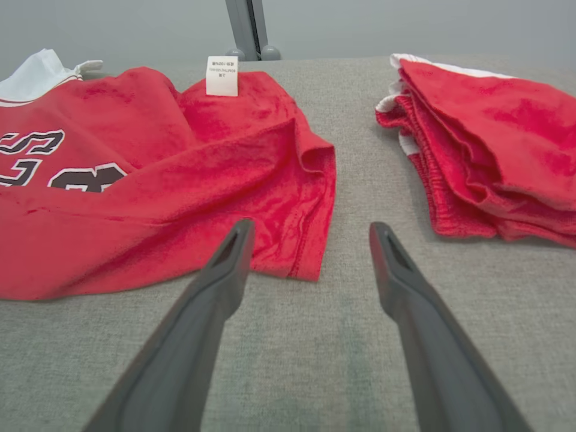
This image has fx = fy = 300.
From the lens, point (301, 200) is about 17.6 cm away.
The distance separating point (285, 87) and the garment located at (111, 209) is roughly 19.2 cm.
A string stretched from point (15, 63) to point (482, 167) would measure 92.5 cm.
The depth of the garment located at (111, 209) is 17.9 cm.
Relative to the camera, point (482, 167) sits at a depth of 14.6 cm.
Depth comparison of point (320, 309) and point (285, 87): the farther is point (285, 87).
